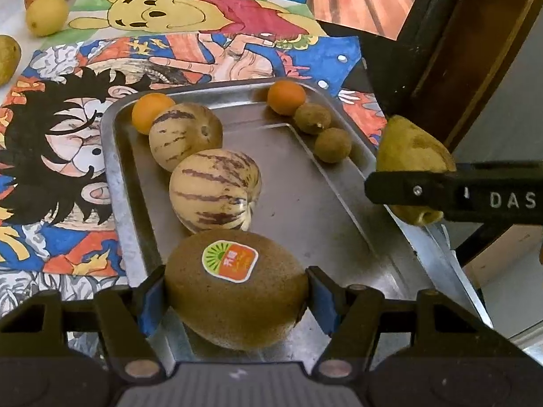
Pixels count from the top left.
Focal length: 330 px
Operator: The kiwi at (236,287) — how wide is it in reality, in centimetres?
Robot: around 5.8 centimetres
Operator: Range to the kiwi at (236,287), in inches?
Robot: around 4.5 inches
